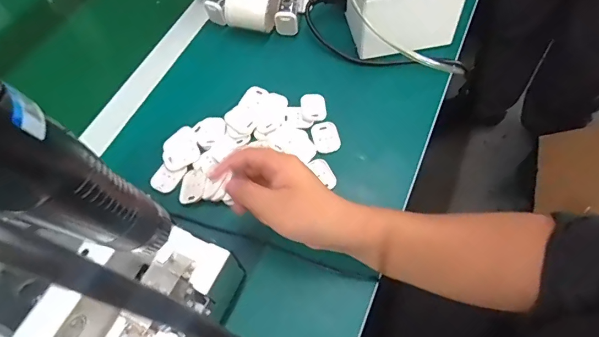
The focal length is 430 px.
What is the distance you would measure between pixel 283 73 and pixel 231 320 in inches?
13.64

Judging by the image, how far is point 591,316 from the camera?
0.27m

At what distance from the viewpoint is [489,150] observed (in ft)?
4.27

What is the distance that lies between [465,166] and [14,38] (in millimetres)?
1245

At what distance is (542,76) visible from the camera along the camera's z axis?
1009 mm

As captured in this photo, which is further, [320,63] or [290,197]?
[320,63]

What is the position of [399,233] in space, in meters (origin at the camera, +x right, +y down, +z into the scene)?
(0.090, 0.057, 0.377)

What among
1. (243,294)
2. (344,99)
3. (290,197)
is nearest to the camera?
(290,197)

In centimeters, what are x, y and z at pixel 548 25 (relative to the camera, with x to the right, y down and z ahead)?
(56.1, -32.4, 90.7)

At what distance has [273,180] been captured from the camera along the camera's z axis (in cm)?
37.7

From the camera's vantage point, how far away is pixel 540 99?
1.05m

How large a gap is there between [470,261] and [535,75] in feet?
2.80

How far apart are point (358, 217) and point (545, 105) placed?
2.986 ft

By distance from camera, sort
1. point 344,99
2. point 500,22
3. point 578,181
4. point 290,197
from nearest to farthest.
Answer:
1. point 290,197
2. point 344,99
3. point 578,181
4. point 500,22

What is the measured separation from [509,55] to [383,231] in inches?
35.12

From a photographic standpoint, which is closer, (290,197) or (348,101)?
(290,197)

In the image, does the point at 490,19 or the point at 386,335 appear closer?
the point at 386,335

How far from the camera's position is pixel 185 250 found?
377 millimetres

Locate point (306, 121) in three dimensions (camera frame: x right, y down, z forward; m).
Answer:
(0.009, -0.058, 0.516)

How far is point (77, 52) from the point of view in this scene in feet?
3.23

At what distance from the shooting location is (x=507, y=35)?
100.7 centimetres

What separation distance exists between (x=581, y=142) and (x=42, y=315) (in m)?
0.94

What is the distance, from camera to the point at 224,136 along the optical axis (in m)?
0.51
